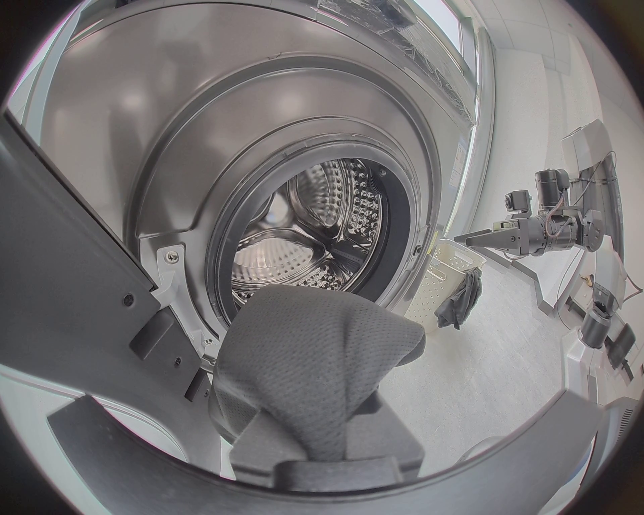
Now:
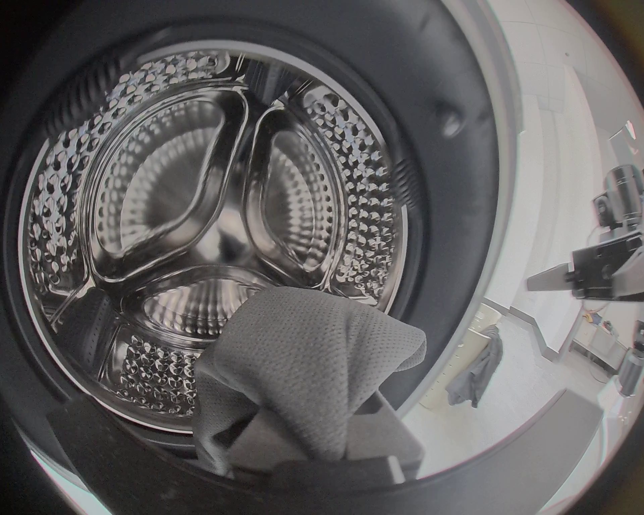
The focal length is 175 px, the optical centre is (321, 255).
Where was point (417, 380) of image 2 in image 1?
[390, 278]
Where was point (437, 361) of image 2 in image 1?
[398, 268]
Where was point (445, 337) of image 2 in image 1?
[399, 255]
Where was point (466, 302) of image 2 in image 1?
[405, 237]
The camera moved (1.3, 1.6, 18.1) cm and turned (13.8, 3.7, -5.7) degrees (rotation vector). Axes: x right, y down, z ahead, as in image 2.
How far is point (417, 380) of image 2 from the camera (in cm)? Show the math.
In image 1: (390, 278)
Lens distortion: too large to triangulate
Estimated depth ≈ 13.2 cm
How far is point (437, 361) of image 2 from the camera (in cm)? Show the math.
In image 1: (398, 268)
Lens distortion: too large to triangulate
Estimated depth ≈ 12.5 cm
